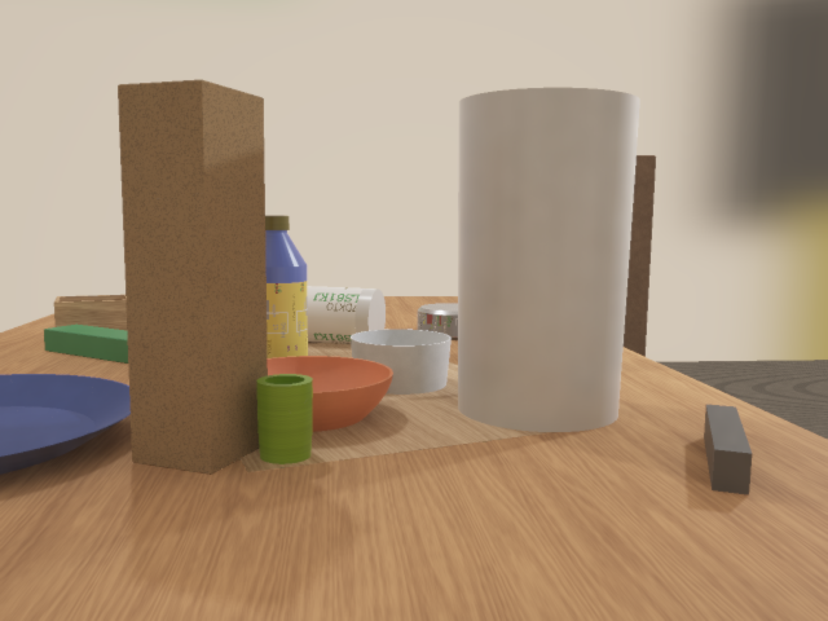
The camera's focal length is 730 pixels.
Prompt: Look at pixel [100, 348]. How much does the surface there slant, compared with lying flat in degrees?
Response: About 90 deg.

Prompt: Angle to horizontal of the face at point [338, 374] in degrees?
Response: About 60 deg.

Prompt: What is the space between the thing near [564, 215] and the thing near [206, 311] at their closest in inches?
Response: About 5.7in.

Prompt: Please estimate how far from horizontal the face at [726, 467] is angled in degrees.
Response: About 90 deg.

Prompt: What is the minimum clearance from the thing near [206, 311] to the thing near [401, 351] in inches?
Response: About 5.8in.

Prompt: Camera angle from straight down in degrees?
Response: About 83 deg.

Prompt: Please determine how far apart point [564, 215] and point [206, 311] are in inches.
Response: About 9.2in.

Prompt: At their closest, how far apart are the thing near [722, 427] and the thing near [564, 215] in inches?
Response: About 2.4in.

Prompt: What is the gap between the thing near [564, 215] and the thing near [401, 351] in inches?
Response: About 1.1in.

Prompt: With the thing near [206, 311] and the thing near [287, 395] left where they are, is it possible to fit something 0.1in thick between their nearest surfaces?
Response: Yes.

